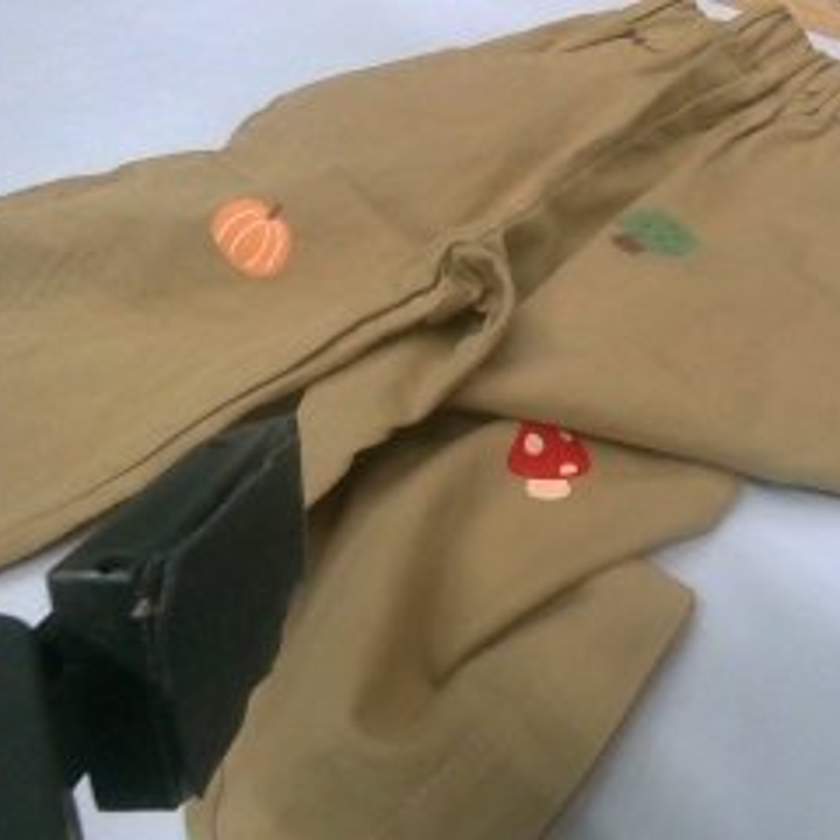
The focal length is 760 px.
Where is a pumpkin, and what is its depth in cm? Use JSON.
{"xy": [250, 239], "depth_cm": 26.6}
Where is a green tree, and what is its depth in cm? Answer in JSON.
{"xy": [652, 232], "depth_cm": 26.9}
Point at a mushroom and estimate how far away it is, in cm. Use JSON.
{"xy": [547, 460], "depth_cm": 21.2}
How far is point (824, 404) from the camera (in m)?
0.221
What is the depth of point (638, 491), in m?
0.205
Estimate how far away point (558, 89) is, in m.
0.342
